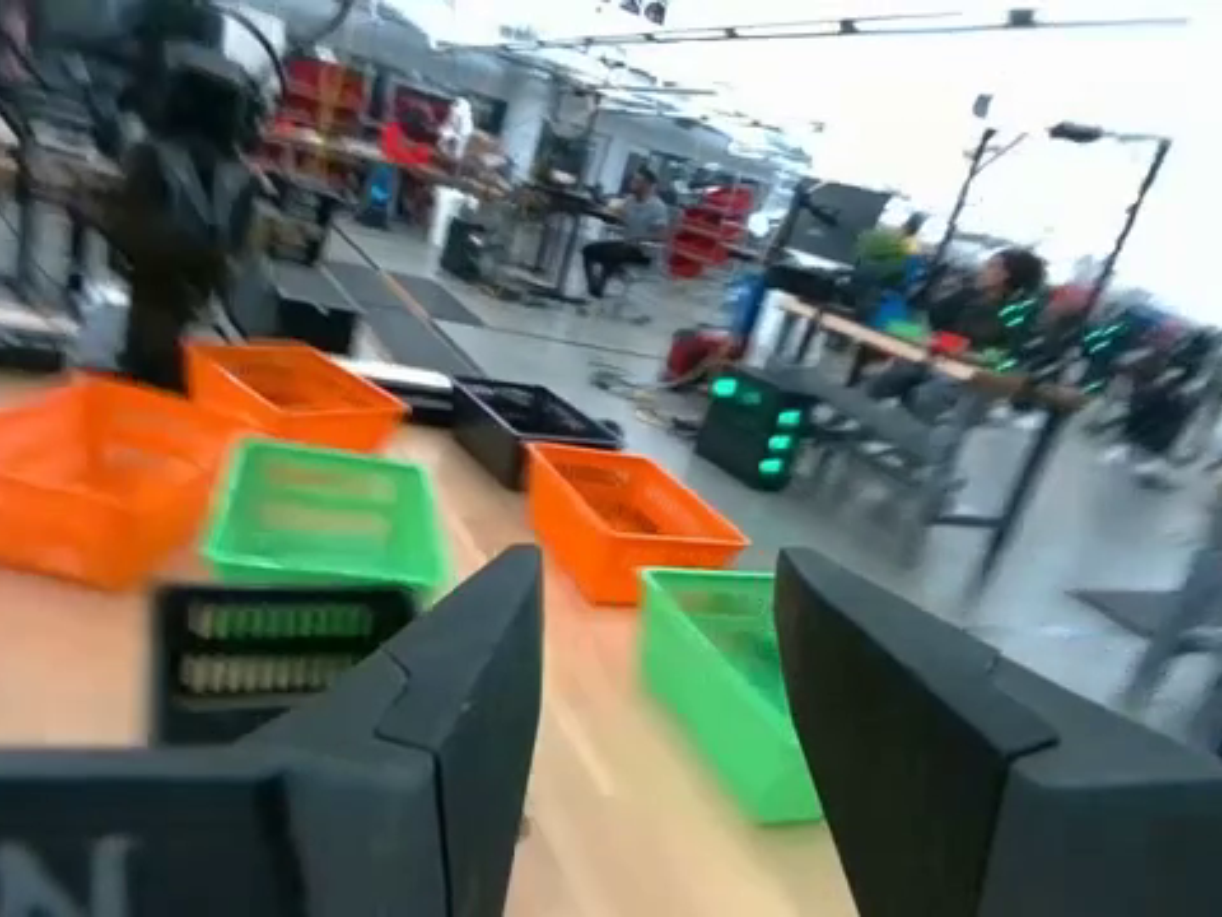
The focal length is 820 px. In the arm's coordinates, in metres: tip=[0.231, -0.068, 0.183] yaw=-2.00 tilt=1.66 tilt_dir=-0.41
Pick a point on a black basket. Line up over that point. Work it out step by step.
Black basket: pixel (255, 645)
Going straight down, the gripper lands: below the picture
Offset right in the picture ≈ -0.105 m
Offset up in the picture ≈ 0.216 m
Picture right, in the arm's axes = (cos(yaw), sin(yaw)) = (cos(-2.00), sin(-2.00)) = (-0.416, -0.909)
Picture up, in the arm's axes = (-sin(yaw), cos(yaw)) = (0.909, -0.416)
Move = offset right × picture right + offset up × picture up = -0.105 × (-0.416, -0.909) + 0.216 × (0.909, -0.416) = (0.240, 0.006) m
New position = tip + move = (0.231, -0.068) + (0.240, 0.006) = (0.471, -0.062) m
Length of the move = √(0.240² + 0.006²) = 0.240 m
Lined up before moving (within 0.02 m)? 0.240 ≥ 0.02, so no
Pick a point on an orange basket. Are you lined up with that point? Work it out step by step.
Orange basket: pixel (42, 500)
Going straight down, the gripper lands: below the picture
Offset right in the picture ≈ -0.232 m
Offset up in the picture ≈ 0.270 m
Picture right, in the arm's axes = (cos(yaw), sin(yaw)) = (cos(-2.00), sin(-2.00)) = (-0.416, -0.909)
Picture up, in the arm's axes = (-sin(yaw), cos(yaw)) = (0.909, -0.416)
Move = offset right × picture right + offset up × picture up = -0.232 × (-0.416, -0.909) + 0.270 × (0.909, -0.416) = (0.342, 0.099) m
New position = tip + move = (0.231, -0.068) + (0.342, 0.099) = (0.573, 0.031) m
Length of the move = √(0.342² + 0.099²) = 0.356 m
Lined up (within 0.02 m)? 0.356 ≥ 0.02, so no
